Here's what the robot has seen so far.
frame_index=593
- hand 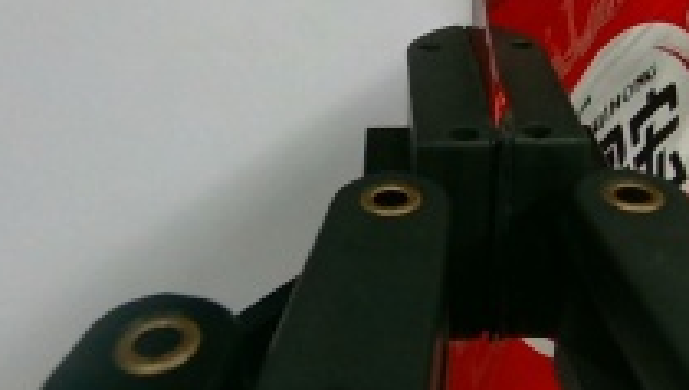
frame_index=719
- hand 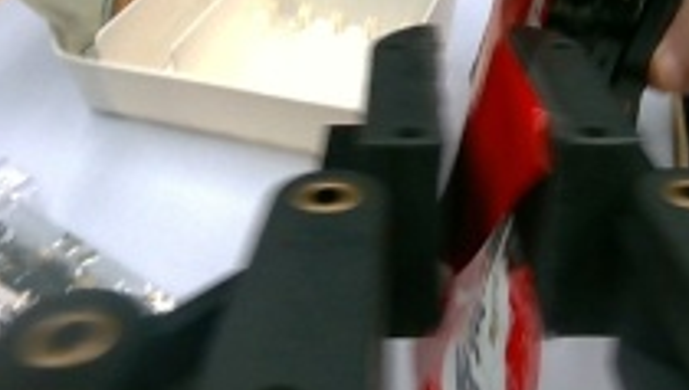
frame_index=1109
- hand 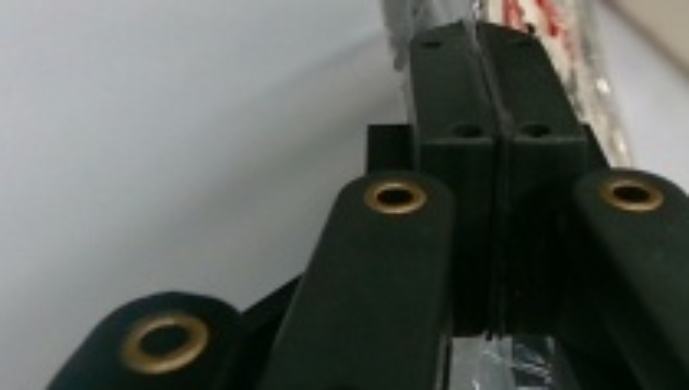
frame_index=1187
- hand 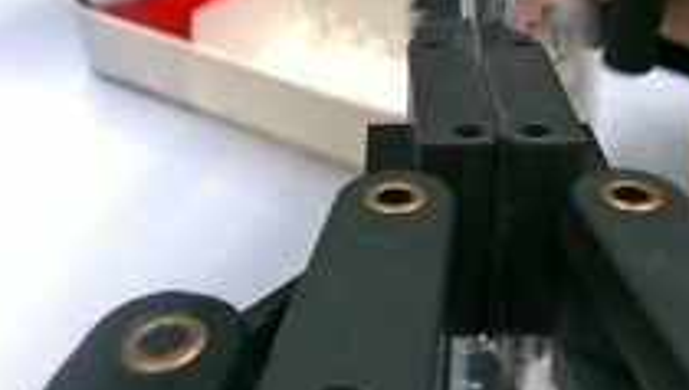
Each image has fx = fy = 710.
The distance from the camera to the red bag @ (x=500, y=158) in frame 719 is 3.7 inches.
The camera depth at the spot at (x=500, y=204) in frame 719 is 3.6 inches.
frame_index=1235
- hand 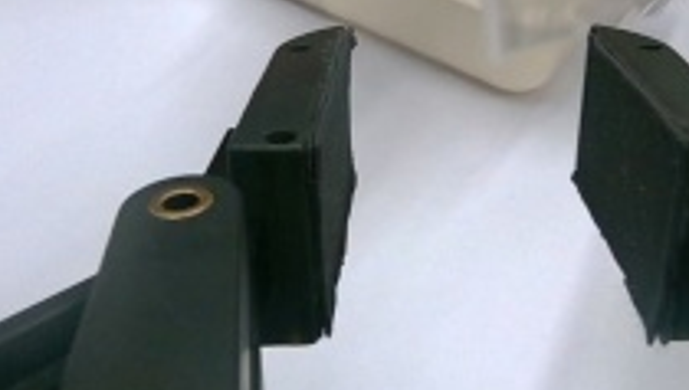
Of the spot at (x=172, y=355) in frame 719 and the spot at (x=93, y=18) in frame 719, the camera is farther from the spot at (x=93, y=18) in frame 719.
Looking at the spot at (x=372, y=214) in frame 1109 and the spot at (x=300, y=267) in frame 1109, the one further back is the spot at (x=300, y=267) in frame 1109.
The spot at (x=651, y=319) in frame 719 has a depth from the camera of 2.9 inches.
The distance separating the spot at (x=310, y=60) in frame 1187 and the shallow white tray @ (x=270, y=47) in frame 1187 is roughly 1.1 inches.
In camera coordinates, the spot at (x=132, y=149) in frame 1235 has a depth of 13.0 inches.
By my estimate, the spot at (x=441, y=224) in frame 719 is 3.7 inches from the camera.
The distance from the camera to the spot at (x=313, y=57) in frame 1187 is 18.4 inches.
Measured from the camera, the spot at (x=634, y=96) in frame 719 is 9.9 inches away.
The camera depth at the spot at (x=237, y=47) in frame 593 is 11.4 inches.
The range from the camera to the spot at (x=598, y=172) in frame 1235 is 4.1 inches.
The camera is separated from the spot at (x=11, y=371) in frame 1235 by 2.9 inches.
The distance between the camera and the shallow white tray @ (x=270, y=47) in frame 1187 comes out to 18.3 inches.
